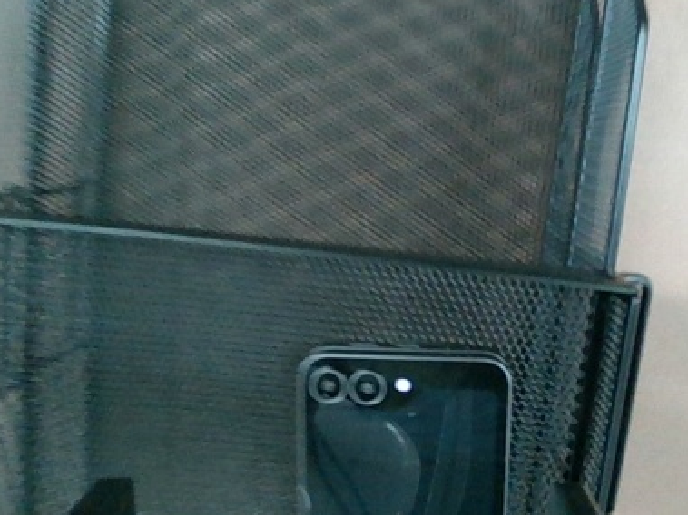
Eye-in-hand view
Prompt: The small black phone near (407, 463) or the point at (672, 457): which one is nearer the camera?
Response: The small black phone near (407, 463) sits closer.

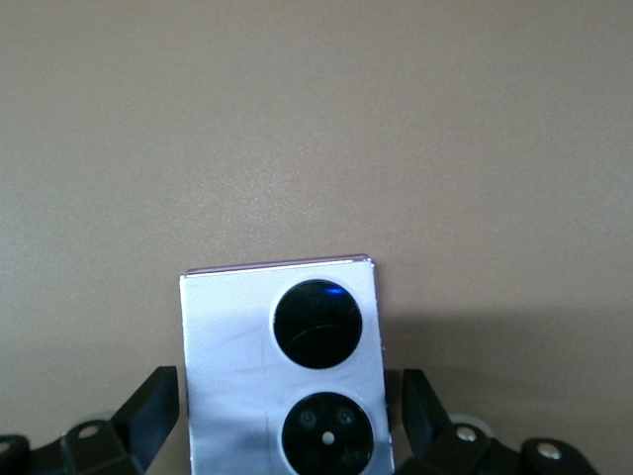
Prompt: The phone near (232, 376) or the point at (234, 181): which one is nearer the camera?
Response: The phone near (232, 376) sits closer.

